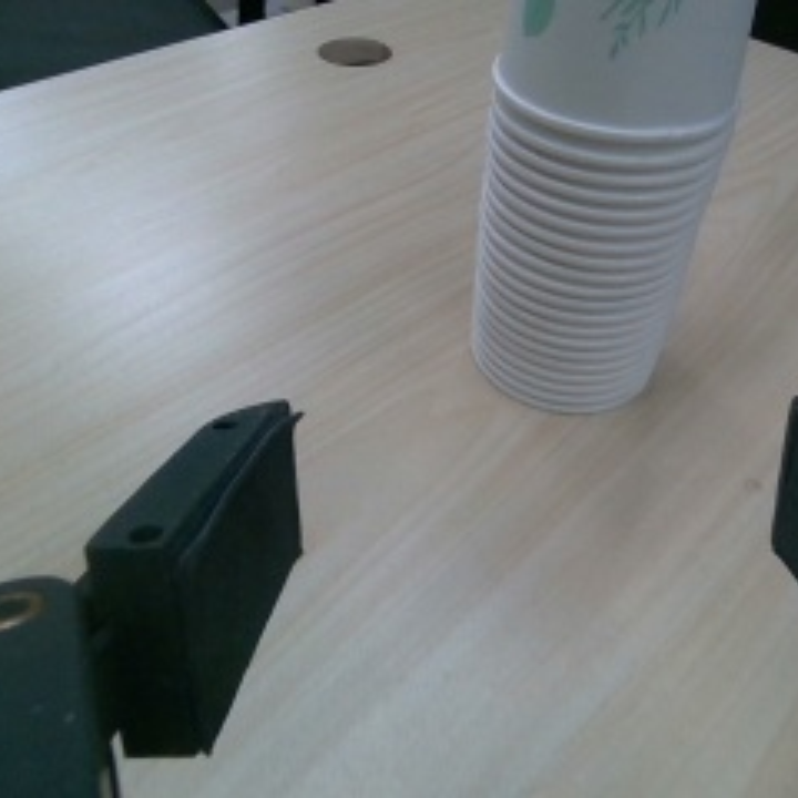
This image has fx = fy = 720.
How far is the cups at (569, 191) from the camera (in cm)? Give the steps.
True size ≈ 6.7 cm
Endpoints: (484, 177), (704, 215)
Size in the image = √((704 - 484)² + (215 - 177)²) = 223 px
Distance = focal length × true size / size in the image = 720 × 6.7 / 223 = 21.6 cm
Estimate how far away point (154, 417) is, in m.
0.251
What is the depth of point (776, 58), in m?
0.522
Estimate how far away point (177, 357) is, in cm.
27.1
